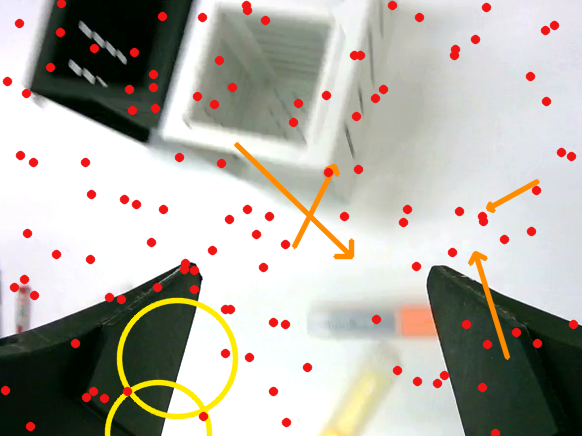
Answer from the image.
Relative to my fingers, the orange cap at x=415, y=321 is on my right.
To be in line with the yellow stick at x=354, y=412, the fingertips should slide 35 millimetres to the right.
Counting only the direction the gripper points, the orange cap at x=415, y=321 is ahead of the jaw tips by 53 millimetres.
